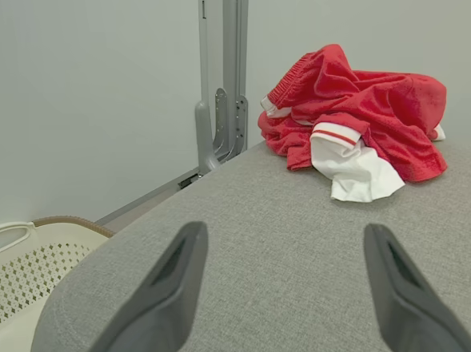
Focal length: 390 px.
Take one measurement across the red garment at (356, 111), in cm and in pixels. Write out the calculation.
Physical span: about 18.8 cm
Edge pixels: (272, 103), (441, 119)
Span in pixels = sqrt((441 - 272)^2 + (119 - 103)^2) = 170 px
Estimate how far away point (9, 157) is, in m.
0.594
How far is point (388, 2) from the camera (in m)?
0.748
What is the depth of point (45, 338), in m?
0.272
